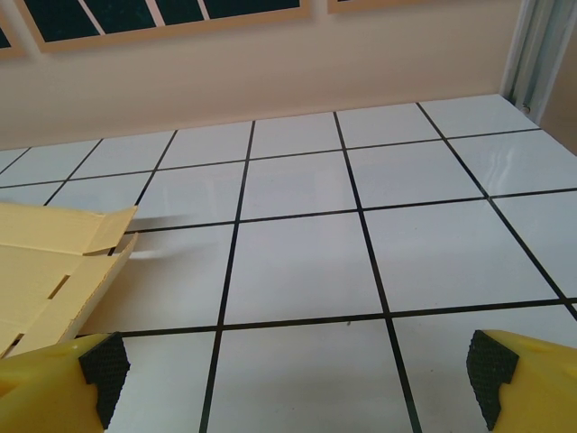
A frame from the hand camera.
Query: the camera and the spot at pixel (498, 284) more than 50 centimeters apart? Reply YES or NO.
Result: NO.
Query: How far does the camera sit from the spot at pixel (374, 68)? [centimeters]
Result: 44.1 centimeters.
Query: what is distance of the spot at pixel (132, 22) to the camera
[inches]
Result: 16.1 inches.
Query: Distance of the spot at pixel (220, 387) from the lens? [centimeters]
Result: 18.6 centimeters.
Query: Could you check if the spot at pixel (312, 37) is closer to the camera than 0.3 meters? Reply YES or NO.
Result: NO.
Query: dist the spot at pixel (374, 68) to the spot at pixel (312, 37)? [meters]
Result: 0.086 meters.
